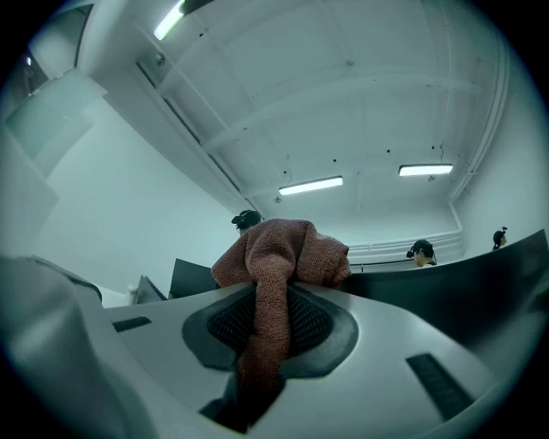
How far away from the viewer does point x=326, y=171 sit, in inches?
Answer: Roughly 101.1 inches.
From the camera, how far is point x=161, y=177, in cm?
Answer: Approximately 154.9 centimetres.
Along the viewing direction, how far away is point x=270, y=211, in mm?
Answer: Close to 4150 millimetres.
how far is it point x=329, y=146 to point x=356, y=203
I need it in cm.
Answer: It's about 169.6 centimetres.
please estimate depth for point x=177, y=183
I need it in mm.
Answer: Looks like 1785 millimetres.
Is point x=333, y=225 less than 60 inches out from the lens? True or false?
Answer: false
